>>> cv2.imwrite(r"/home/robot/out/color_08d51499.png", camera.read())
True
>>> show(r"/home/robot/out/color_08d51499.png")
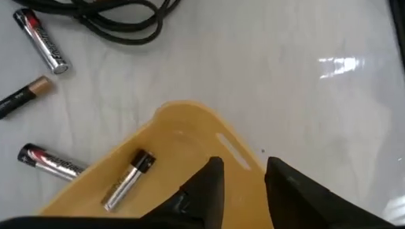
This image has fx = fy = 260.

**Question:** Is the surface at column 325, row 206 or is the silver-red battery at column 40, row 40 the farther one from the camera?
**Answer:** The silver-red battery at column 40, row 40

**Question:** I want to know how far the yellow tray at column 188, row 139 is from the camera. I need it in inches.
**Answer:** 8.0 in

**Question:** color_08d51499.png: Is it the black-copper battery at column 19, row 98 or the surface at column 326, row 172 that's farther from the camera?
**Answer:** The surface at column 326, row 172

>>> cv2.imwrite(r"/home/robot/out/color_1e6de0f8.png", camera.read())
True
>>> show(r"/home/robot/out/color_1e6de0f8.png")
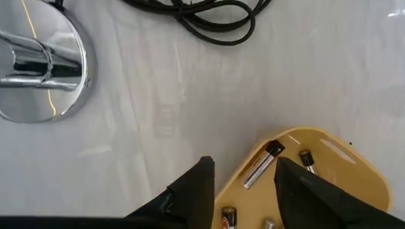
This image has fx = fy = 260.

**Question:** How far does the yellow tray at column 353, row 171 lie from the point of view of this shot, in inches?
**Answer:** 7.7 in

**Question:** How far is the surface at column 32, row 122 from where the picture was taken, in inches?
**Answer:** 8.6 in

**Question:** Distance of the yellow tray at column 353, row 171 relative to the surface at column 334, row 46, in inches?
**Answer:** 4.4 in

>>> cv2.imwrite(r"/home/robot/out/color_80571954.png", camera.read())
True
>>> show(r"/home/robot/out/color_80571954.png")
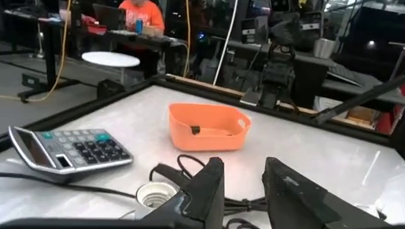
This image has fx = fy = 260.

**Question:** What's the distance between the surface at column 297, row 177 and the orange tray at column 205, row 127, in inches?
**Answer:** 19.0 in

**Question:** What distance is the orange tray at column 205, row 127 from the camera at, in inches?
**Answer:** 22.2 in

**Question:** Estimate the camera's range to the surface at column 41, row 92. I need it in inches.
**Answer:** 105.6 in

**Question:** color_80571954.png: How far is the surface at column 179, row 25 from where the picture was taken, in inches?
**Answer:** 129.5 in

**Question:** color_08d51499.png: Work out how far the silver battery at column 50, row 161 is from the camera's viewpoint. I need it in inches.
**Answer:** 7.4 in

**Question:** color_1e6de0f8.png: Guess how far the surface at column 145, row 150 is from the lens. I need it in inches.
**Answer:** 9.2 in

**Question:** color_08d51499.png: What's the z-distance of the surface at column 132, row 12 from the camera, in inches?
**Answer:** 8.7 in

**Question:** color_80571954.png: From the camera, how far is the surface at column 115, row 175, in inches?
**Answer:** 15.2 in

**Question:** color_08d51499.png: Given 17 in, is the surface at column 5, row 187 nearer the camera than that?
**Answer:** Yes

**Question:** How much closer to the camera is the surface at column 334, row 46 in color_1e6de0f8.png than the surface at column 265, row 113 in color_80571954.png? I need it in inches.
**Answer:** 20.0 in

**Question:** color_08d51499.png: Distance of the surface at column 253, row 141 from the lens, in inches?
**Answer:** 8.8 in

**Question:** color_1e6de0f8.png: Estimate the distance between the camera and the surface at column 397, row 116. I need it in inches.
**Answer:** 9.3 in

